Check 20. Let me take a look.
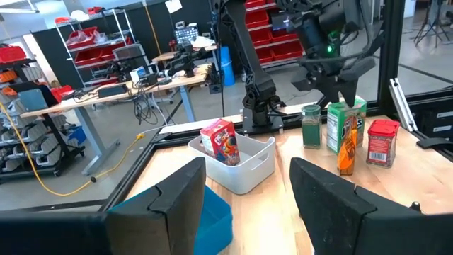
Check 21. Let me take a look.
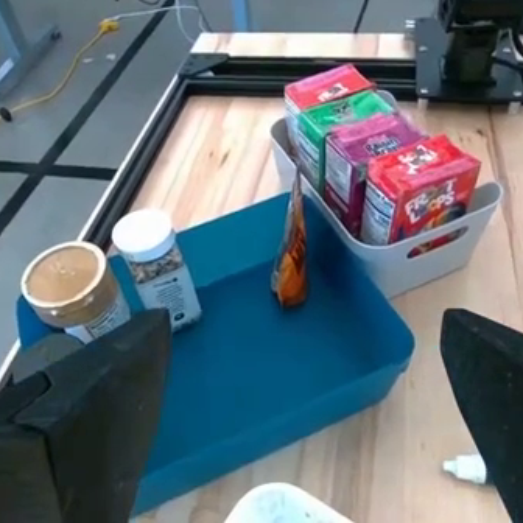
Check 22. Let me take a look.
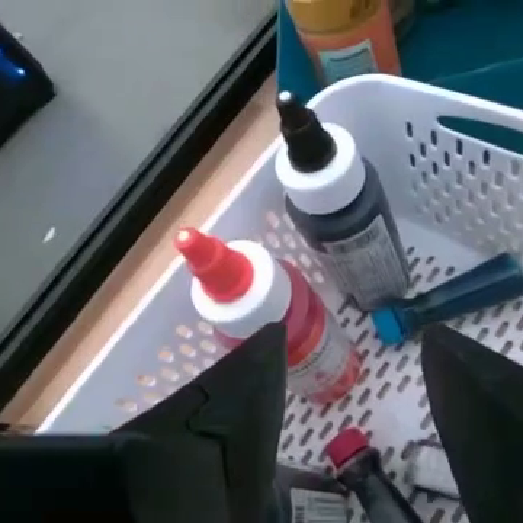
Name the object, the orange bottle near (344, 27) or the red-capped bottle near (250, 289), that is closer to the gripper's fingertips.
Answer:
red-capped bottle
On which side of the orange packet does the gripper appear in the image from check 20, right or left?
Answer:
left
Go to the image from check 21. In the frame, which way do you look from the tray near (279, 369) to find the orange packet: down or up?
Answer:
up
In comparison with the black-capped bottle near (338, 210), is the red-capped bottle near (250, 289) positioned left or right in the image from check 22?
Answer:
left
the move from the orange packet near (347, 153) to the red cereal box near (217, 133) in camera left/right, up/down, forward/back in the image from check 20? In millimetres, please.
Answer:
left 262, up 39, forward 68
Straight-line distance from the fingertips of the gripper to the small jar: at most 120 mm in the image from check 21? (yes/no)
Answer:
no
